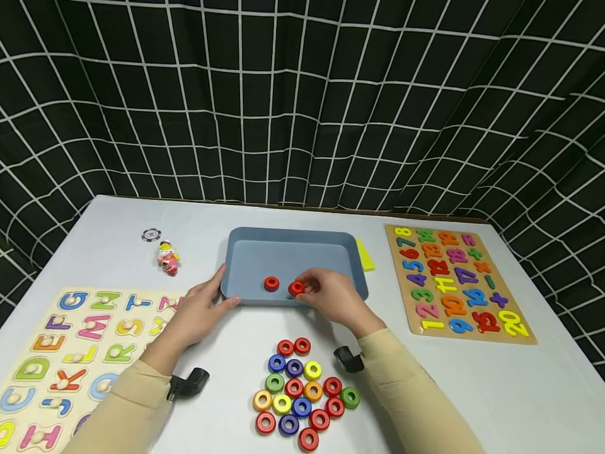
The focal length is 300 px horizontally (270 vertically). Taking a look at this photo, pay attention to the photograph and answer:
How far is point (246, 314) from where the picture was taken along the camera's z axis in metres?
0.529

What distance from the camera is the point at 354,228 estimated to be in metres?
0.720

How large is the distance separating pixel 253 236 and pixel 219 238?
0.255 feet

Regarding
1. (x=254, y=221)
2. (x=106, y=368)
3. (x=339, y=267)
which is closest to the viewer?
(x=106, y=368)

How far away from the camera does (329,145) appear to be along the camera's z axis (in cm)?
60.6

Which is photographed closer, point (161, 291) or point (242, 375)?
point (242, 375)

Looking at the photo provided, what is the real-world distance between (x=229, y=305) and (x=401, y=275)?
1.176 ft

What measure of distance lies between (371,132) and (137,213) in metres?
0.542

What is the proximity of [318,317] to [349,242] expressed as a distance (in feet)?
0.686

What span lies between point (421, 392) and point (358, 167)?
476 millimetres

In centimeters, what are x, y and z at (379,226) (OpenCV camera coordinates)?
(18.7, -0.1, 73.7)

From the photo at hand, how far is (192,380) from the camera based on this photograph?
41.4cm

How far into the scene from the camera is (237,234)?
0.645 metres

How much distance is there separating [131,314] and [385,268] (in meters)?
0.492

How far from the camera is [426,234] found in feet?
2.407

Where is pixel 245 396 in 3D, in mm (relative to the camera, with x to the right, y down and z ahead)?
(-84, 278, 440)

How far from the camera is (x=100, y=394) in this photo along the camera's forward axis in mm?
405

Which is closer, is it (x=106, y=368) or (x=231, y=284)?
(x=106, y=368)

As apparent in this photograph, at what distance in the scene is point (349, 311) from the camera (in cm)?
43.6

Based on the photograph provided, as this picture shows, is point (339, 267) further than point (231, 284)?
Yes

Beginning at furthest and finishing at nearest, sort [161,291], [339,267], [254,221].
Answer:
[254,221] → [339,267] → [161,291]

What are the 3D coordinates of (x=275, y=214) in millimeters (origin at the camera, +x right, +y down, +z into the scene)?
(-66, -35, 738)

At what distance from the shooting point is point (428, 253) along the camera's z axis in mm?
689
